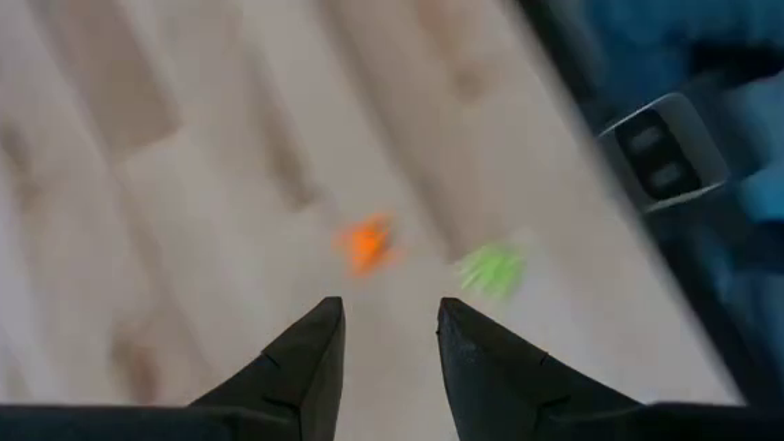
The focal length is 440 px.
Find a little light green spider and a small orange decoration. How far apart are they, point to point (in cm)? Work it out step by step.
Little light green spider: pixel (493, 266), depth ≈ 21.7 cm
Small orange decoration: pixel (366, 240), depth ≈ 21.7 cm
Difference in the image plane ≈ 6.3 cm
Depth difference = 21.7 − 21.7 = 0.0 cm
Distance = √(difference in the image plane² + depth difference²) = √(6.3² + 0.0²) = 6.3 cm
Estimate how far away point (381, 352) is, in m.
0.211
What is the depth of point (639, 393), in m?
0.210
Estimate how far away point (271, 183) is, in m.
0.220
